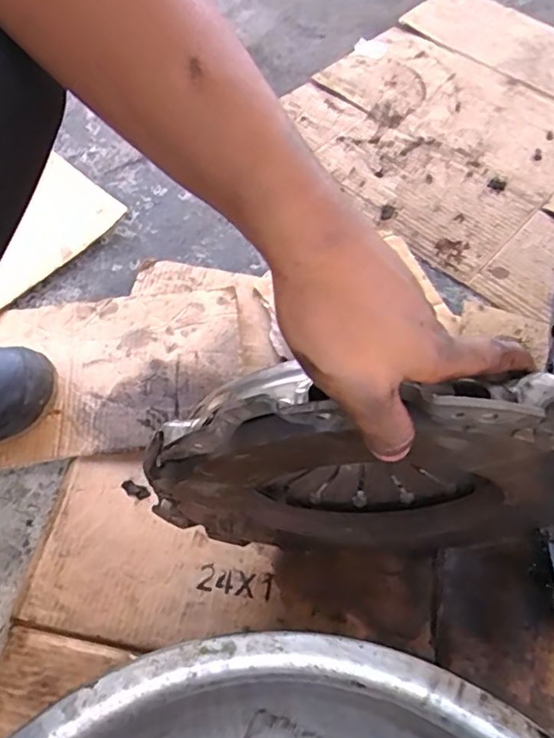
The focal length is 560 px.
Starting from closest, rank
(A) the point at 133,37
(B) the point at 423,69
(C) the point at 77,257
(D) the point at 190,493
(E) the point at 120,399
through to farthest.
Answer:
(A) the point at 133,37 → (D) the point at 190,493 → (E) the point at 120,399 → (C) the point at 77,257 → (B) the point at 423,69

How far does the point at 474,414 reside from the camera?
0.27 m

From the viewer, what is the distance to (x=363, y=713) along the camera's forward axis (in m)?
0.41

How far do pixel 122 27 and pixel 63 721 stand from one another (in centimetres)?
36.5

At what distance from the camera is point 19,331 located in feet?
2.11

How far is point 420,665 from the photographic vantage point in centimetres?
34.6

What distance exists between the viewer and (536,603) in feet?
1.71

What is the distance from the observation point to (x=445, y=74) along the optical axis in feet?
3.02

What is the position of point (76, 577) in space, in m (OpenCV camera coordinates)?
(-0.185, 0.191, 0.510)

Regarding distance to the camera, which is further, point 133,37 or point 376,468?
point 376,468

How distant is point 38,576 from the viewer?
0.51 m

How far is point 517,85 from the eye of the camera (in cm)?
90.5

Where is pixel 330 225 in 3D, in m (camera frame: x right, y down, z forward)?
(0.021, -0.057, 0.221)

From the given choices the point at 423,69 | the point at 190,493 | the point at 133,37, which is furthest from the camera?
the point at 423,69

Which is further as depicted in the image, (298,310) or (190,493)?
(190,493)

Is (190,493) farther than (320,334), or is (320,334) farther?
(190,493)

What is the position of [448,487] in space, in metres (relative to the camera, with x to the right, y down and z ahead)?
(0.138, 0.095, 0.462)

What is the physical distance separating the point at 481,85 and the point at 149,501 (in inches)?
32.16

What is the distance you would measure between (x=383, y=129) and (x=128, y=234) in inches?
16.52

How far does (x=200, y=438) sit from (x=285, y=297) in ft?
0.34

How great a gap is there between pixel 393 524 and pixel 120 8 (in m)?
0.41

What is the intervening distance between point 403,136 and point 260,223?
2.338 feet

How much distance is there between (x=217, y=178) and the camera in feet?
0.73
